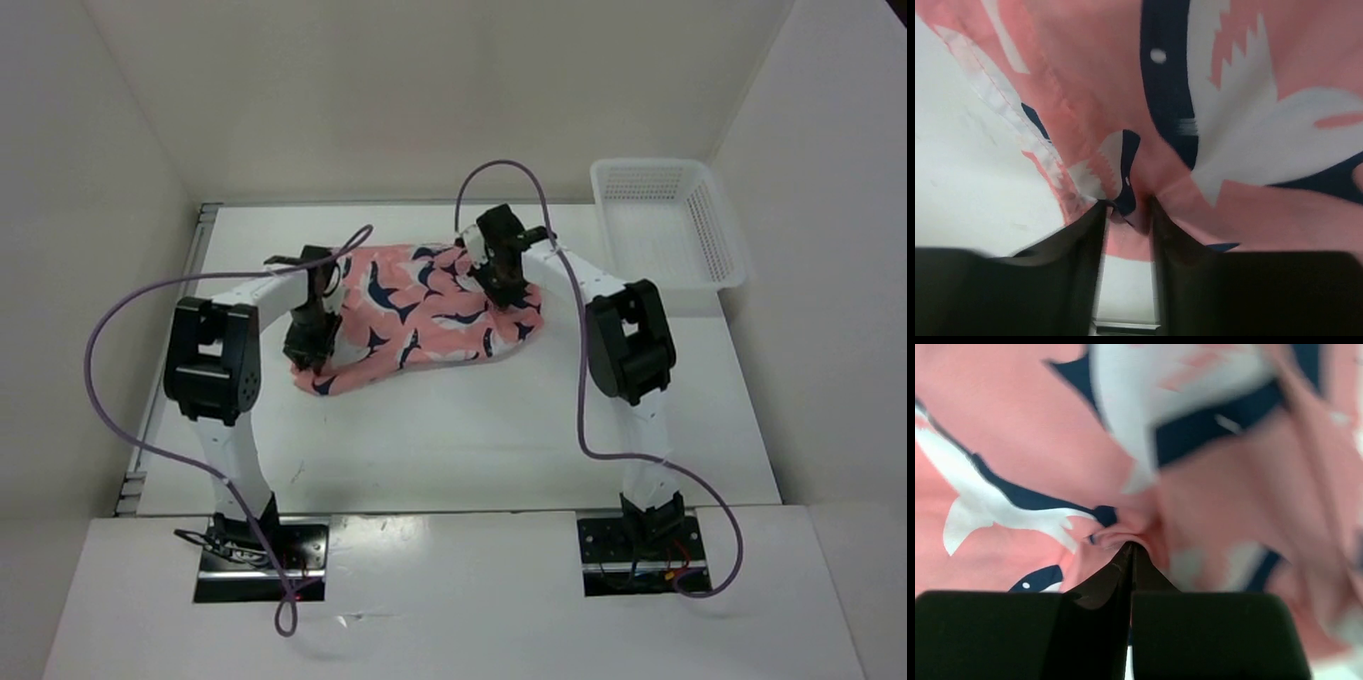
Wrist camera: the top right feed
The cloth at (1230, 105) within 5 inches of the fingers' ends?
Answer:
yes
